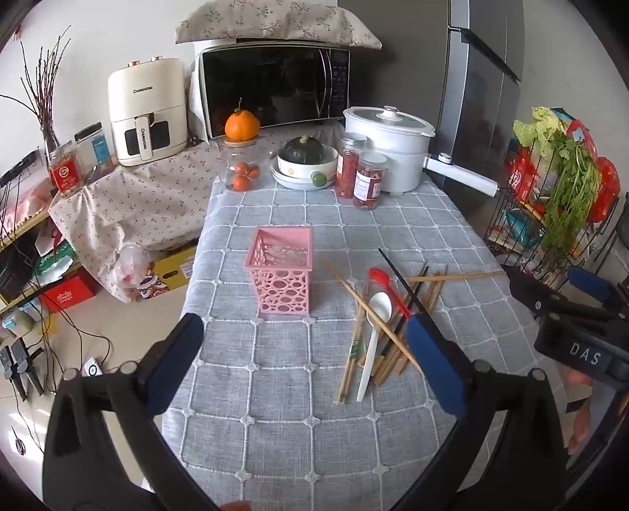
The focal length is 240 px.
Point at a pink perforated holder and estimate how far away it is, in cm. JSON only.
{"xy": [287, 284], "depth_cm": 28.4}
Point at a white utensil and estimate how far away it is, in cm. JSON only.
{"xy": [381, 302], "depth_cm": 33.1}
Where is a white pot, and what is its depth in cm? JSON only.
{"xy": [398, 135], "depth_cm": 45.0}
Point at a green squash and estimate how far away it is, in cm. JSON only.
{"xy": [302, 149], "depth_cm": 53.0}
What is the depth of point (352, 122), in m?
0.50
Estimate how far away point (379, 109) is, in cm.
56.8
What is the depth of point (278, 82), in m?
0.54
